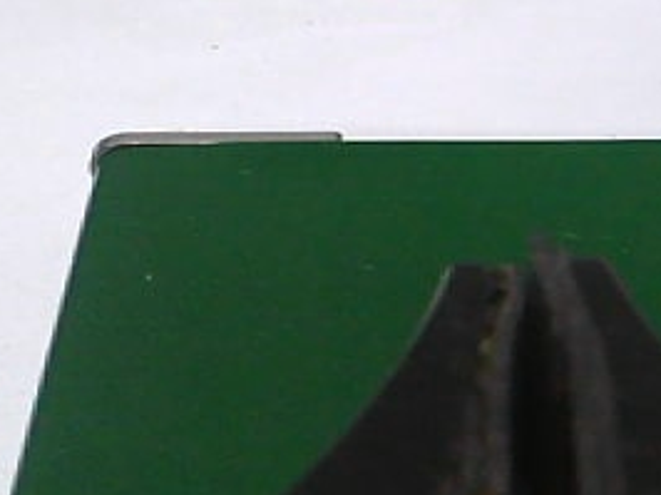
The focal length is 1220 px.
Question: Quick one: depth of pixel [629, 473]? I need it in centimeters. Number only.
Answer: 8

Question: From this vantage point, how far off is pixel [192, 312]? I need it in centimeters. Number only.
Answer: 37

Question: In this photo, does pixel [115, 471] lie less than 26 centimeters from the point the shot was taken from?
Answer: No

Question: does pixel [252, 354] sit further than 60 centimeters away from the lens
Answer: No

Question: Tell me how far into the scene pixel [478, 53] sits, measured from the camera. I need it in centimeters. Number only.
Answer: 53

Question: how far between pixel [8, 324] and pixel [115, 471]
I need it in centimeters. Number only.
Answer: 13

